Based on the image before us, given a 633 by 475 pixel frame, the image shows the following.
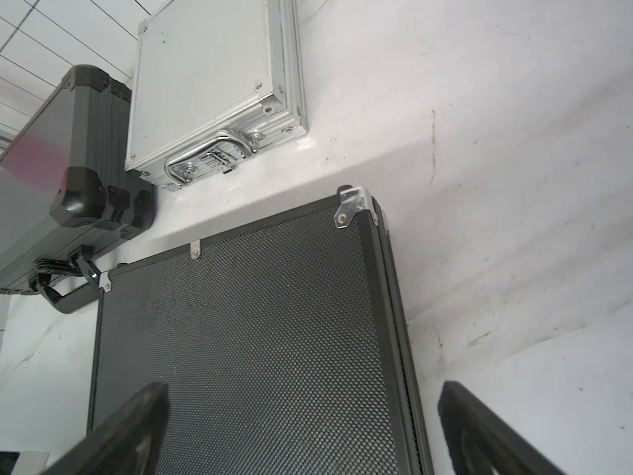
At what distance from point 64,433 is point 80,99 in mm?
418

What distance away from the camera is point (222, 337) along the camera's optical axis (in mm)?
201

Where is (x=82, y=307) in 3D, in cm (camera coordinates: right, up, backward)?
(-35.0, -9.8, -39.7)

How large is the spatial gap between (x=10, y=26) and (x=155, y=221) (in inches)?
14.45

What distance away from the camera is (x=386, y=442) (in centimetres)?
14.4

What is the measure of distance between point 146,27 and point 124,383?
40.5cm

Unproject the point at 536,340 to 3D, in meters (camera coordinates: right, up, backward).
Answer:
(0.133, -0.058, -0.173)

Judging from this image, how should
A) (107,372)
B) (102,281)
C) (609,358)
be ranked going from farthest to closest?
(102,281)
(107,372)
(609,358)

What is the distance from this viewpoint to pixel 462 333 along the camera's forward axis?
0.190 metres

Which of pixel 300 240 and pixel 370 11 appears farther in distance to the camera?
pixel 370 11

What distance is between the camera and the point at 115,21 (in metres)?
0.404

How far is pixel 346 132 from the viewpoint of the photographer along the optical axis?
26.4 centimetres

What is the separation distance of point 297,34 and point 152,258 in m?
0.267

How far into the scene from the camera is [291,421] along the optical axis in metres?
0.167

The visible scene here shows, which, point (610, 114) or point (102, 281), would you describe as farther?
point (102, 281)

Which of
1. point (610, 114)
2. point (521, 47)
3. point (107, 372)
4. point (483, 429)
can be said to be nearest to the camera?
point (483, 429)

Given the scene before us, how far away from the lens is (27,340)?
46.9 centimetres

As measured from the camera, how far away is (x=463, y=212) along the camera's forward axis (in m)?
0.206

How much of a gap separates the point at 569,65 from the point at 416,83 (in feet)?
0.323

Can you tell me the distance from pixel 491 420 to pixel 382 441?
8.7 cm

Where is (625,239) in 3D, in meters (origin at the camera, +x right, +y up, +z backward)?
(0.176, -0.001, -0.166)

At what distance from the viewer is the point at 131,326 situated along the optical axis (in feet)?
0.824

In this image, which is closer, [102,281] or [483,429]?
[483,429]
